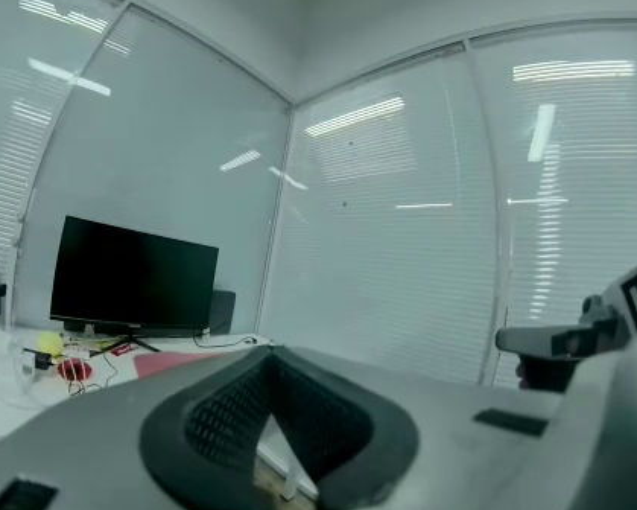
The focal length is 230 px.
how far away is pixel (207, 159) from the camera in this shot

1.028 metres

Between the monitor seen at (134, 276) and the thin pink strip seen at (166, 361), what's the distance?

0.344 metres

The thin pink strip seen at (166, 361) is how far from the camera?

0.695 metres

Is distance camera to the monitor seen at (134, 276) smaller than 1 metre? Return a boolean.

true

Is the distance from the camera to pixel (266, 29) smaller than the distance from the camera to pixel (140, 101)? Return a boolean.

false

Farther one, pixel (248, 268) or pixel (199, 344)?

pixel (248, 268)

